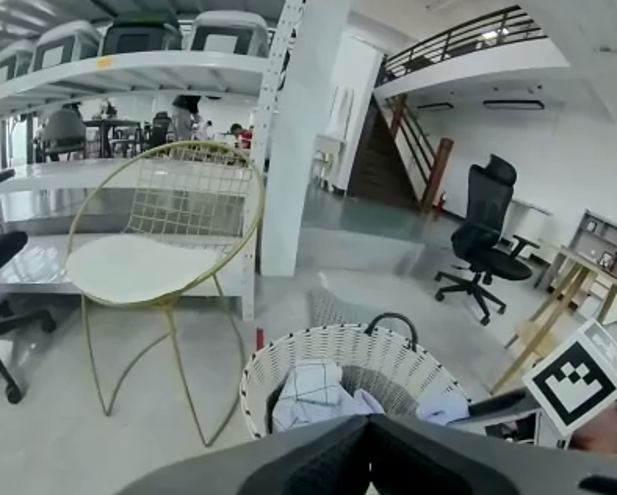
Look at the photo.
Q1. Would the point at x=373, y=180 be more than 8 meters from the camera in this shot? Write 1 for yes and 0 for no.
A1. 0

Q2. Point to the basket, then give the depth in meters. If it isn't there, say 'None'.
A2. x=331, y=351, 0.52 meters

Q3. Tell me which of the point at x=522, y=298 and the point at x=317, y=392 sits nearer to the lens. Reply in plain English.
A3. The point at x=317, y=392, it seems.

